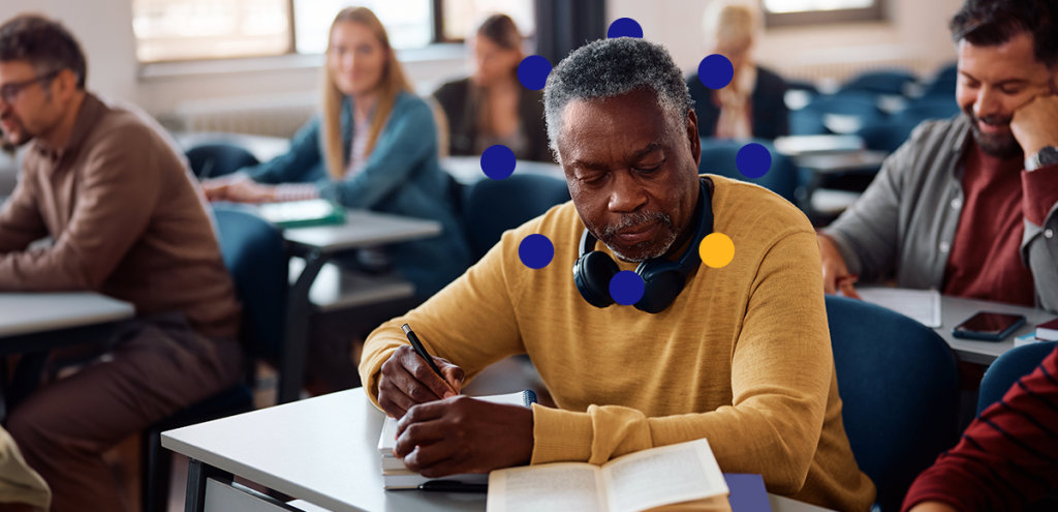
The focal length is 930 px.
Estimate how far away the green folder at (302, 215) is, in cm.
275.0
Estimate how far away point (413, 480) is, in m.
1.045
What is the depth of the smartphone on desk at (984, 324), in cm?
162.5
